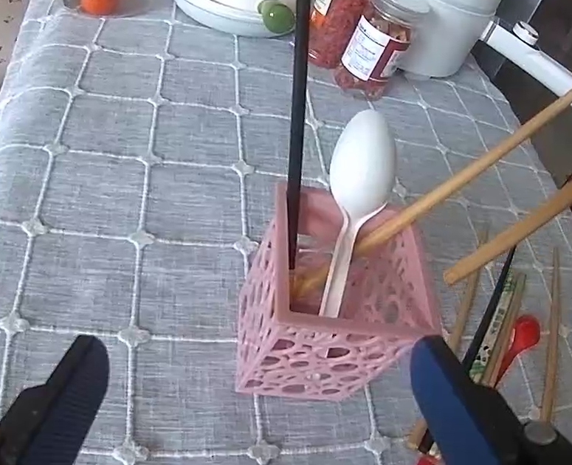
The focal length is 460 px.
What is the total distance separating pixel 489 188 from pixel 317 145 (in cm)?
19.1

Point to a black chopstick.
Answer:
(299,69)

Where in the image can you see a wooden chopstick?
(491, 153)

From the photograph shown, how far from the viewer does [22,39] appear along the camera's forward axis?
37.9 cm

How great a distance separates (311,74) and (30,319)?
35.7cm

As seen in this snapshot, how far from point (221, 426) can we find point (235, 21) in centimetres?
37.6

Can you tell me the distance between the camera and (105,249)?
0.269 m

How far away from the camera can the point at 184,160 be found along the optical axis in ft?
1.086

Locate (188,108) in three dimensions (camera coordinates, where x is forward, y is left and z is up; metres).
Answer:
(0.365, 0.081, 0.105)

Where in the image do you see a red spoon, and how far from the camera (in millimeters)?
(519,333), 324 millimeters

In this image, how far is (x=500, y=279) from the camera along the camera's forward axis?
1.181 ft

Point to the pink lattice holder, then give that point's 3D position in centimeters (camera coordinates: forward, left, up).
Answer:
(337,341), at (19.1, -2.2, -4.7)

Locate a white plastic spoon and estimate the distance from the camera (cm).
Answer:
(359,195), 19.9 cm

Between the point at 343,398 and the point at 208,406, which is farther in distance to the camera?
the point at 343,398

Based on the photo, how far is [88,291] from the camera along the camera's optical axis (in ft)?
0.816

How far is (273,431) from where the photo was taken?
0.769 feet

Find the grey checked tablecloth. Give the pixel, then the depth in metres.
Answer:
[145, 171], 0.313 metres

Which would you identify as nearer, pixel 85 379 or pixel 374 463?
pixel 85 379

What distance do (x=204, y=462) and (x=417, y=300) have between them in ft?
0.444

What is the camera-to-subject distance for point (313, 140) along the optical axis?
1.280ft

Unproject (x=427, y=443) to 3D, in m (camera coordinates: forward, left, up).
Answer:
(0.249, -0.089, -0.130)

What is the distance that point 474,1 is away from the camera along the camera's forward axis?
1.381ft

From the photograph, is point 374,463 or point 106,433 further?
point 374,463
